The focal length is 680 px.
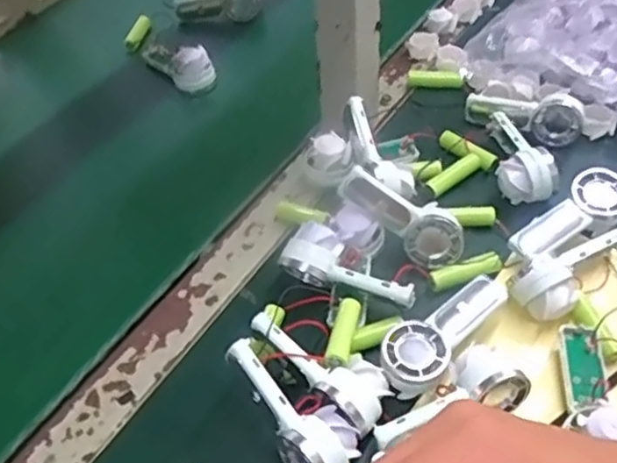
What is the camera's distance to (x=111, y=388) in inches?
17.12

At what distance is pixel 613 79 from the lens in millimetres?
547

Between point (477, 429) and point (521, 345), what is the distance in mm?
223

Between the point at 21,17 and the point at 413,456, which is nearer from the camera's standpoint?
the point at 413,456

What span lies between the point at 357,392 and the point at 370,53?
0.894 ft

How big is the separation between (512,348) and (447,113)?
22.6 cm

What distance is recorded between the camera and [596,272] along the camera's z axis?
468 mm

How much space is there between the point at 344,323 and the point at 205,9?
0.427m

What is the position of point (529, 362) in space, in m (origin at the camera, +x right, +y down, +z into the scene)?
(0.142, 0.084, 0.436)

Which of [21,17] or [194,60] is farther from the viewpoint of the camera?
[21,17]

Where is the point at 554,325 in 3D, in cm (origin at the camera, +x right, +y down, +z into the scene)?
(15.9, 6.1, 43.9)

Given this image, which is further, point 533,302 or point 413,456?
point 533,302

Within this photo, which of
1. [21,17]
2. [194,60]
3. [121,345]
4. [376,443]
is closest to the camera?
[376,443]

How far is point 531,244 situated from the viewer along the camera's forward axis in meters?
0.460

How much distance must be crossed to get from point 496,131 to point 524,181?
0.076 meters

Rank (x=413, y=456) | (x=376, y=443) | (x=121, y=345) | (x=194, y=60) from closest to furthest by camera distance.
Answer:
(x=413, y=456), (x=376, y=443), (x=121, y=345), (x=194, y=60)

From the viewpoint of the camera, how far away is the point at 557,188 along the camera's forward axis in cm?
49.6

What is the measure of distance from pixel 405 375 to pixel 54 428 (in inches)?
8.55

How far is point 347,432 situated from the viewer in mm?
375

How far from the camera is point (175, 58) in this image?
638mm

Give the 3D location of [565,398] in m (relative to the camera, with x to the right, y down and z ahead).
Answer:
(0.153, 0.100, 0.405)

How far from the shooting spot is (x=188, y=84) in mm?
643

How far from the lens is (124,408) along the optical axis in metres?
0.426
